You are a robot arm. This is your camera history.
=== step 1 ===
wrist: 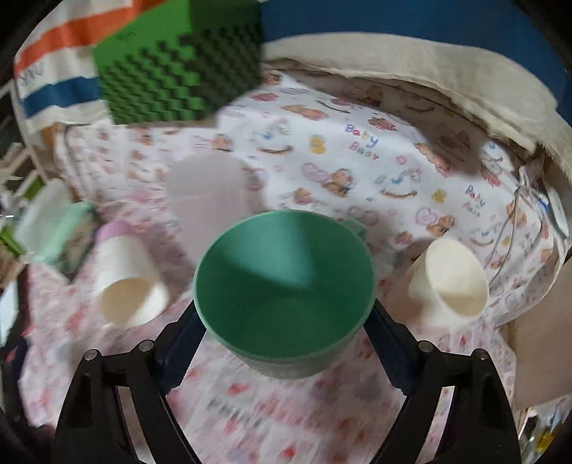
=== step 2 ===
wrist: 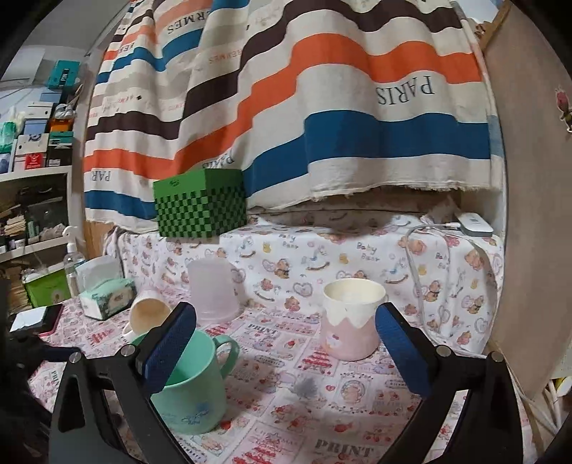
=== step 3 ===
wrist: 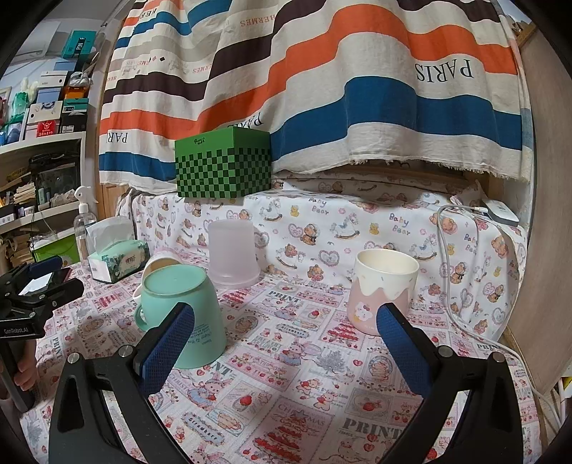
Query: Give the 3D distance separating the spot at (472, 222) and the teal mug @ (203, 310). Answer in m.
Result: Approx. 0.379 m.
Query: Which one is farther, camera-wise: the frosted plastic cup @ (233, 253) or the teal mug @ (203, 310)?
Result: The frosted plastic cup.
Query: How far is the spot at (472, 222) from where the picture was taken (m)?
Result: Approx. 0.245 m.
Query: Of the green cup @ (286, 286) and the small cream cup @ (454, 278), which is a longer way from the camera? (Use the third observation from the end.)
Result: The small cream cup.
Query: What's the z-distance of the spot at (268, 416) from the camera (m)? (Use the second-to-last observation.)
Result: Approx. 0.172 m.
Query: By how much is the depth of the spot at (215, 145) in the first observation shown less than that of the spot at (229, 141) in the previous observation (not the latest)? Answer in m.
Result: 0.253 m.
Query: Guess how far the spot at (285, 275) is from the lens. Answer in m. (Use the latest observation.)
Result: Approx. 0.415 m.
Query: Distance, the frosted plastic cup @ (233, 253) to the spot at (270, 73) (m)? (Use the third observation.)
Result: Approx. 0.374 m.
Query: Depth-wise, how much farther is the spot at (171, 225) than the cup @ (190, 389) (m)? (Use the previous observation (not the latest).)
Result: Approx. 0.316 m.
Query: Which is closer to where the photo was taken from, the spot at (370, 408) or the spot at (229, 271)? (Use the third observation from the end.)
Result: The spot at (229, 271).
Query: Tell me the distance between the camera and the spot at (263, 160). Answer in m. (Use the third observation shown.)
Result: Approx. 0.449 m.
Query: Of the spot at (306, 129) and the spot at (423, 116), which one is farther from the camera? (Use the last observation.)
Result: The spot at (306, 129).
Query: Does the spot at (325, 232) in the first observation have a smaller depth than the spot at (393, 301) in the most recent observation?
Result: Yes.
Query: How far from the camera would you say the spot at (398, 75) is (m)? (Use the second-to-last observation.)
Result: Approx. 0.262 m.
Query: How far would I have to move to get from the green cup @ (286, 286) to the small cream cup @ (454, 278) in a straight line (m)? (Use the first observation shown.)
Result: Approx. 0.179 m.
